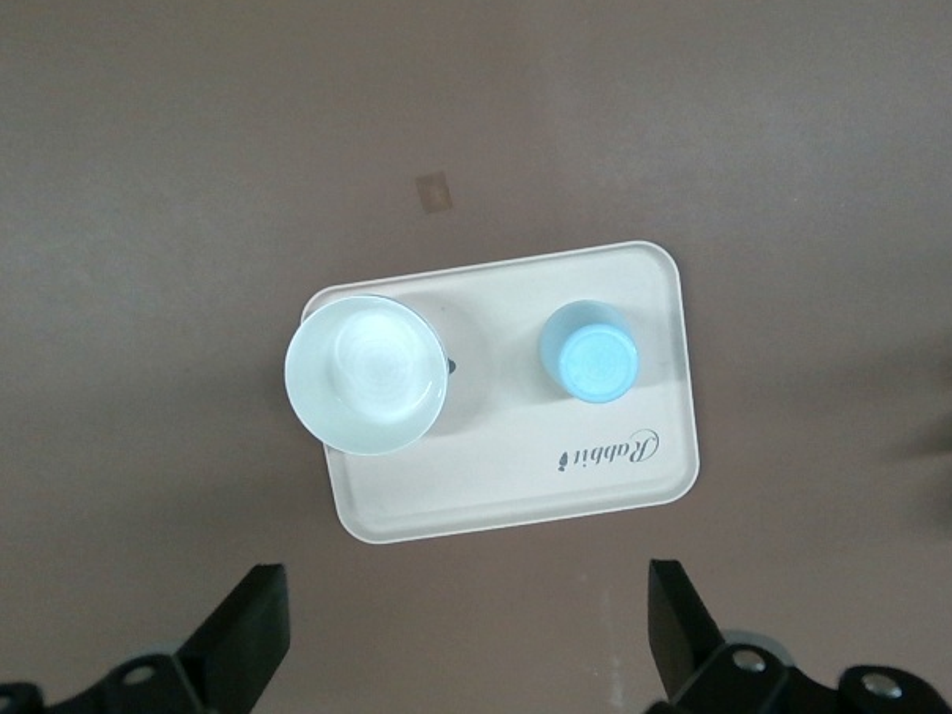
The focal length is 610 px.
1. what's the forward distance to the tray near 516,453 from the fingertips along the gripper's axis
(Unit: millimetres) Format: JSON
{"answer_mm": 345}
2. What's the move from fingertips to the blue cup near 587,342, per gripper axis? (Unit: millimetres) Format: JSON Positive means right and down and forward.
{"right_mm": 63, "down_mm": -40, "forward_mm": 255}
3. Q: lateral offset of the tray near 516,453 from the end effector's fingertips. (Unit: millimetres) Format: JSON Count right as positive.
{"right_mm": 15}
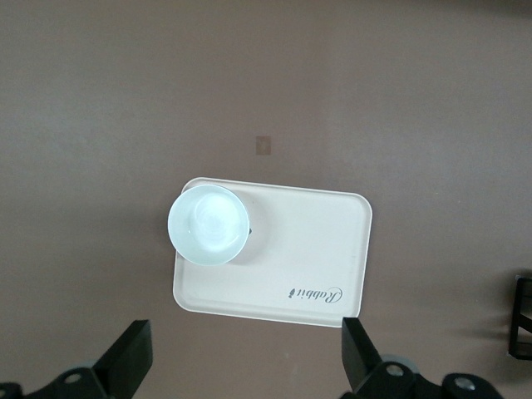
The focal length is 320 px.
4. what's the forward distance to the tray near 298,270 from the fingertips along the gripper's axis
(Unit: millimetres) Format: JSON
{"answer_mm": 356}
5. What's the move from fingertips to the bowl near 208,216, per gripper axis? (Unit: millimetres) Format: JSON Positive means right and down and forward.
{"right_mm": -85, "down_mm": -11, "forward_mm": 343}
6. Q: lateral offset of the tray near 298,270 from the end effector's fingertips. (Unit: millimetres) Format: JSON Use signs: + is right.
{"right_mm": 58}
